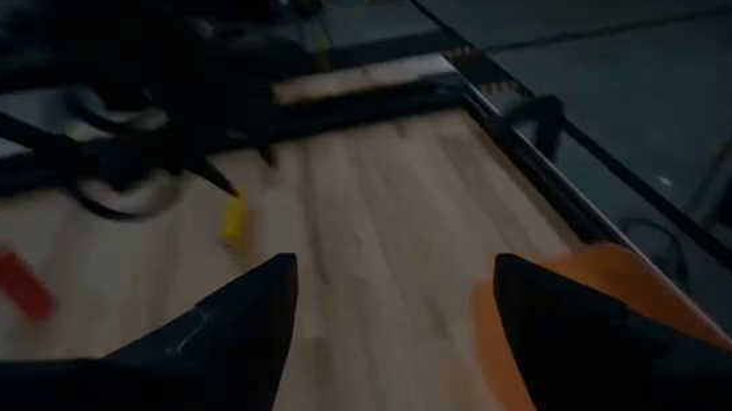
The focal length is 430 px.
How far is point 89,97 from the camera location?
2.515 ft

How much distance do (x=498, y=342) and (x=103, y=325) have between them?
1.070 ft

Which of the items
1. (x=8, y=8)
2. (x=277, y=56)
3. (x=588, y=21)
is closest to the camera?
(x=277, y=56)

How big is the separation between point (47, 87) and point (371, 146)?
632mm

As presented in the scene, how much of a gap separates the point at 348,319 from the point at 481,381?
112 mm

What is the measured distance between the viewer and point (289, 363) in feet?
1.087

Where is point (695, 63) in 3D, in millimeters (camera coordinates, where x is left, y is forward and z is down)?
(-1849, 2424, -800)

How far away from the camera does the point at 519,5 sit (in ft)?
10.864

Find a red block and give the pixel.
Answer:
[15,281]

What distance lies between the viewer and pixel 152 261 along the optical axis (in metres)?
0.423

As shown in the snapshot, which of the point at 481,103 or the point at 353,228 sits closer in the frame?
the point at 353,228

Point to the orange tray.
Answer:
(600, 287)

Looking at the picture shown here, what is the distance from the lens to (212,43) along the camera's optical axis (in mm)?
314

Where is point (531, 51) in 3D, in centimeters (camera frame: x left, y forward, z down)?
(-103.8, 270.0, -96.9)

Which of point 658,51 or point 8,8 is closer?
point 8,8

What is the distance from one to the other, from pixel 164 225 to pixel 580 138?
6.404 ft

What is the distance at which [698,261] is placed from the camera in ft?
4.629

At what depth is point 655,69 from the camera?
240.9cm

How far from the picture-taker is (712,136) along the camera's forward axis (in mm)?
1896
